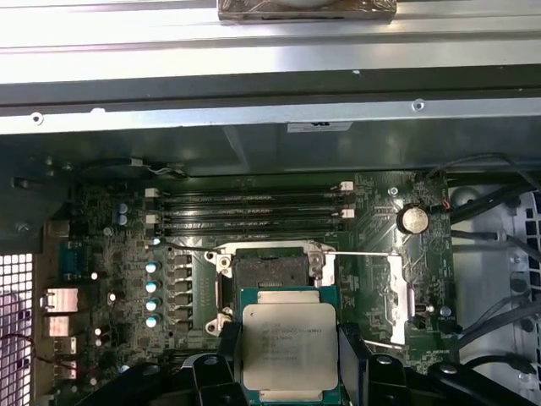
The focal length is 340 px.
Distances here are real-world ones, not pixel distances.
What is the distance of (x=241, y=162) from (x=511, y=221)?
9.12 inches

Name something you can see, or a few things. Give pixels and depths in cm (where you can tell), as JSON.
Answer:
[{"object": "cpu cover", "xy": [398, 292], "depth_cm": 21.5}, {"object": "coin battery", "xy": [413, 220], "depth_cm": 25.7}, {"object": "thin wire locking lever", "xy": [360, 252]}]

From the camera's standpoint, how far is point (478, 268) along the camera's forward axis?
0.895 ft

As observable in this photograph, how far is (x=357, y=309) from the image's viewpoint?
0.849 ft

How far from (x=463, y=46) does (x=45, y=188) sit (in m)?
0.352

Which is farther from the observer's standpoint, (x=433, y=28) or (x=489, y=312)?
(x=433, y=28)

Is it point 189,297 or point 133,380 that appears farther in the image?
point 189,297

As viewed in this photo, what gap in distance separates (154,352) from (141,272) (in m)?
0.062

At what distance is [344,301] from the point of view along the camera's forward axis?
259mm

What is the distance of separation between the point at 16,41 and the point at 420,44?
14.53 inches

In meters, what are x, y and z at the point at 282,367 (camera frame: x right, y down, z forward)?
(0.006, 0.072, 0.150)

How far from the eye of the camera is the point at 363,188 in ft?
0.873

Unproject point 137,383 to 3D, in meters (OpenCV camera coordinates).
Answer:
(-0.039, 0.053, 0.099)

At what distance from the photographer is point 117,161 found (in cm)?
21.7

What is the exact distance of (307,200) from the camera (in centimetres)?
26.4

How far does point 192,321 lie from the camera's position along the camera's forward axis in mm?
261

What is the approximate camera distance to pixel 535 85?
4.59 inches

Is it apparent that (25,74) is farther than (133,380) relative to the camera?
Yes
